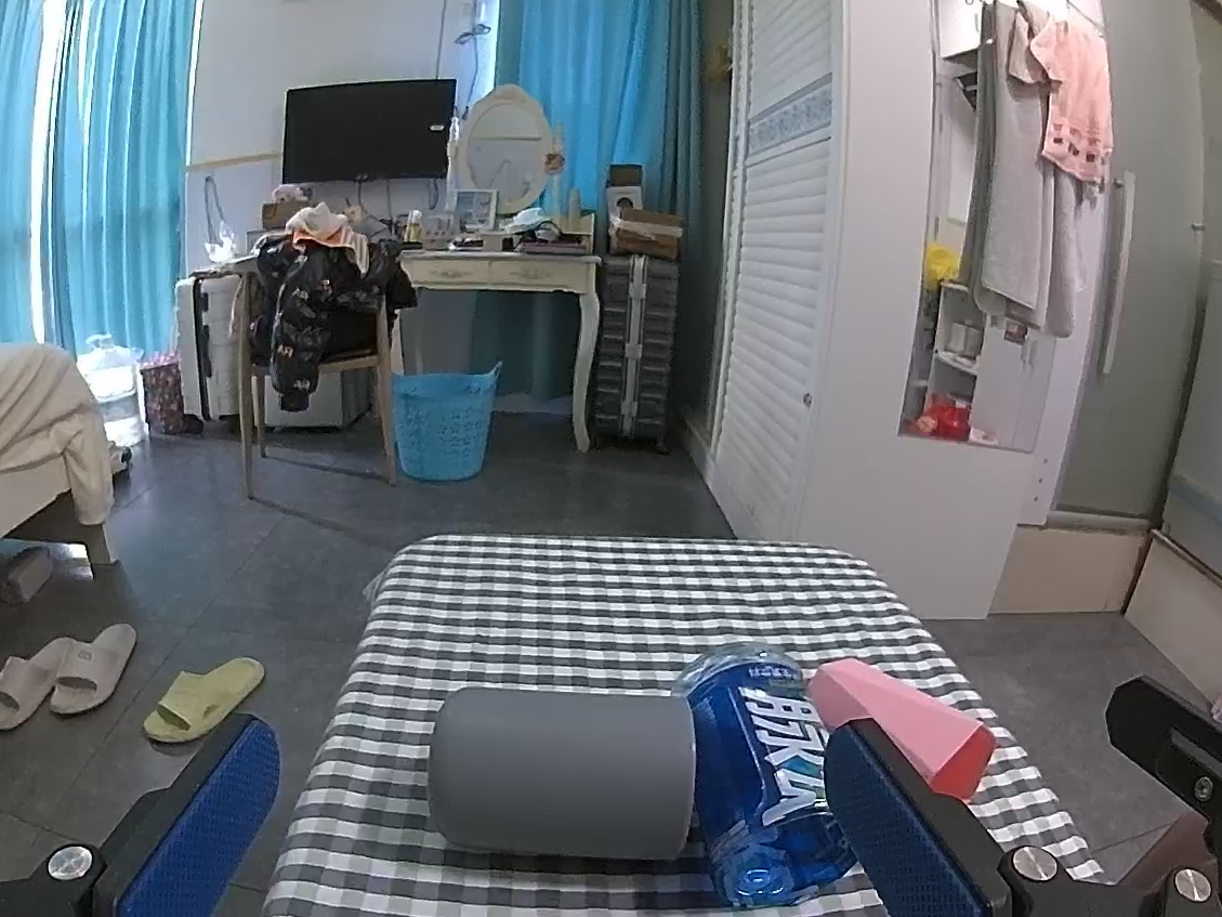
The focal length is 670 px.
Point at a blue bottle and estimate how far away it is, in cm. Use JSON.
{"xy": [775, 843], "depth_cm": 22.6}
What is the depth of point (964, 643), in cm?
132.2
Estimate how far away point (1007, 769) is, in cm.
29.9
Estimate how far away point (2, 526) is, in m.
1.046
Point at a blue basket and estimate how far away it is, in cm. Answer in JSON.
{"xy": [438, 414], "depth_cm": 198.6}
